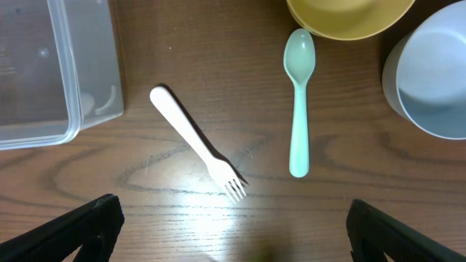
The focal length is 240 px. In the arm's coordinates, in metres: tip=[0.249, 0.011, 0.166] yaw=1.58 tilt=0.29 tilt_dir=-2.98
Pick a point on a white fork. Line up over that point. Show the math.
White fork: at (222, 173)
Spot straight below the gripper: (238, 138)
Error right in the picture ≈ -0.018 m
Error up in the picture ≈ -0.043 m
Picture right, in the arm's axes = (cos(yaw), sin(yaw)) = (cos(1.58), sin(1.58)) = (-0.009, 1.000)
Picture up, in the arm's axes = (-sin(yaw), cos(yaw)) = (-1.000, -0.009)
Move = error right × picture right + error up × picture up = -0.018 × (-0.009, 1.000) + (-0.043) × (-1.000, -0.009) = (0.043, -0.018) m
New position = tip + move = (0.249, 0.011) + (0.043, -0.018) = (0.292, -0.007) m
Distance to move = √(0.043² + (-0.018)²) = 0.047 m
Lined up already (within 0.02 m)? 0.047 ≥ 0.02, so no
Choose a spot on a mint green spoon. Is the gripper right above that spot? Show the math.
Mint green spoon: at (300, 51)
Spot straight below the gripper: (238, 138)
Error right in the picture ≈ 0.063 m
Error up in the picture ≈ 0.094 m
Picture right, in the arm's axes = (cos(yaw), sin(yaw)) = (cos(1.58), sin(1.58)) = (-0.009, 1.000)
Picture up, in the arm's axes = (-sin(yaw), cos(yaw)) = (-1.000, -0.009)
Move = error right × picture right + error up × picture up = 0.063 × (-0.009, 1.000) + 0.094 × (-1.000, -0.009) = (-0.095, 0.062) m
New position = tip + move = (0.249, 0.011) + (-0.095, 0.062) = (0.154, 0.073) m
Distance to move = √((-0.095)² + 0.062²) = 0.113 m
Lined up (within 0.02 m)? 0.113 ≥ 0.02, so no
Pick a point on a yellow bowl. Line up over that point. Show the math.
Yellow bowl: at (345, 20)
Spot straight below the gripper: (238, 138)
Error right in the picture ≈ 0.107 m
Error up in the picture ≈ 0.125 m
Picture right, in the arm's axes = (cos(yaw), sin(yaw)) = (cos(1.58), sin(1.58)) = (-0.009, 1.000)
Picture up, in the arm's axes = (-sin(yaw), cos(yaw)) = (-1.000, -0.009)
Move = error right × picture right + error up × picture up = 0.107 × (-0.009, 1.000) + 0.125 × (-1.000, -0.009) = (-0.126, 0.106) m
New position = tip + move = (0.249, 0.011) + (-0.126, 0.106) = (0.123, 0.117) m
Distance to move = √((-0.126)² + 0.106²) = 0.165 m
Lined up already (within 0.02 m)? 0.165 ≥ 0.02, so no
